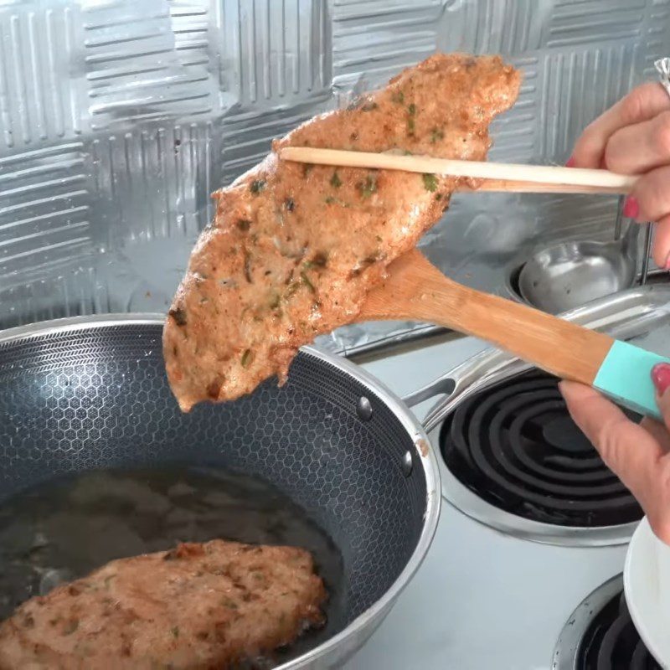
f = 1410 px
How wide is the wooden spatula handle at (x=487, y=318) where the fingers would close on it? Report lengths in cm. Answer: 2.3 cm.
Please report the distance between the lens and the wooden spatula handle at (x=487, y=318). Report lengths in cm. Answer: 73.5 cm.
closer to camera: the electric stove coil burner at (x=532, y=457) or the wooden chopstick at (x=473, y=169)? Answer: The wooden chopstick.
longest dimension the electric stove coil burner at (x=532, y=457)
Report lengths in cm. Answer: 13.8 cm.
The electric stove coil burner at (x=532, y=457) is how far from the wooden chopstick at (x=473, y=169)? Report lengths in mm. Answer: 305 mm.
